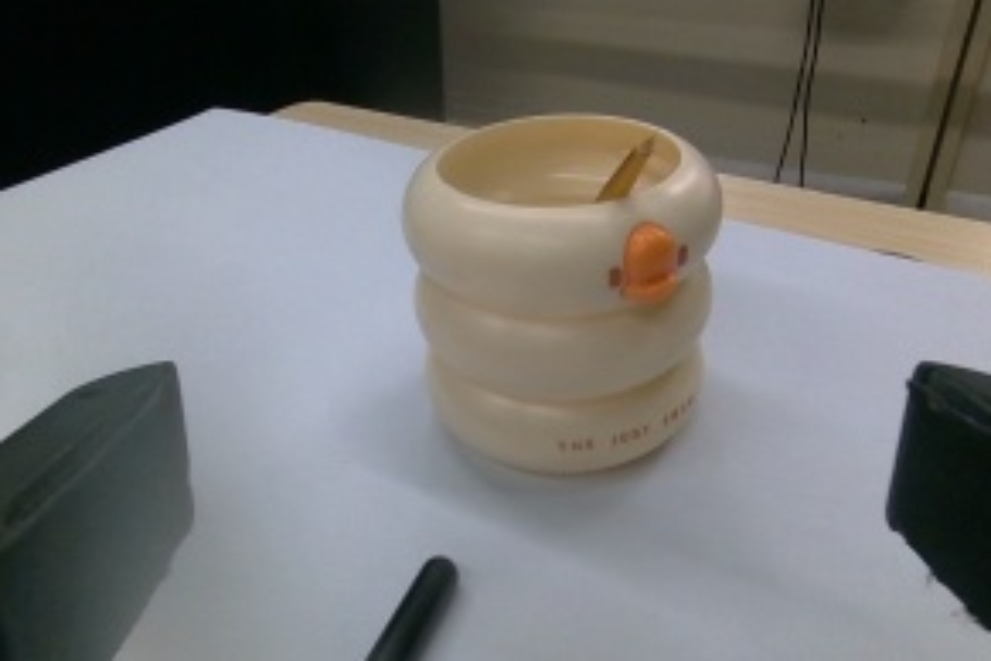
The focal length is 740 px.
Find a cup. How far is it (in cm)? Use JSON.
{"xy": [567, 291], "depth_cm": 20.6}
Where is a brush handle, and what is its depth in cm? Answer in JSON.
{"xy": [389, 649], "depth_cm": 19.7}
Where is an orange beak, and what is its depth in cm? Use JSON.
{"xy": [648, 260], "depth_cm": 20.3}
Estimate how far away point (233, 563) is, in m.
0.237
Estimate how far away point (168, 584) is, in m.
0.232
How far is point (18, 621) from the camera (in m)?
0.060
